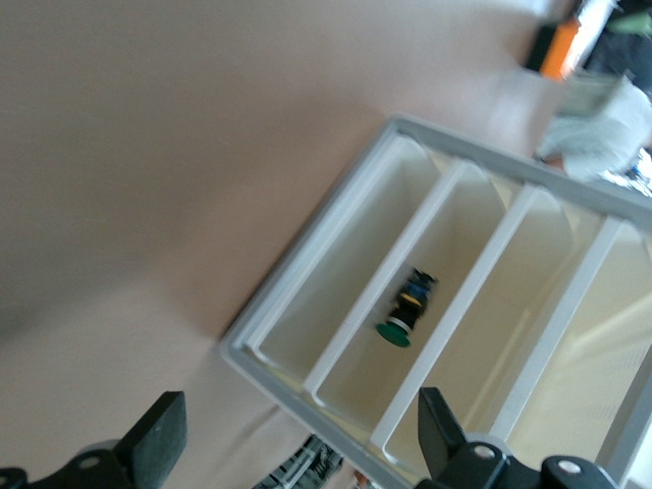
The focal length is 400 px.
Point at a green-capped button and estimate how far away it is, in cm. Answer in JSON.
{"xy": [408, 309], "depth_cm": 42.4}
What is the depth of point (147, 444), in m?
0.118
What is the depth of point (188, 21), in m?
0.194
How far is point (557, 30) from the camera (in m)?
0.670
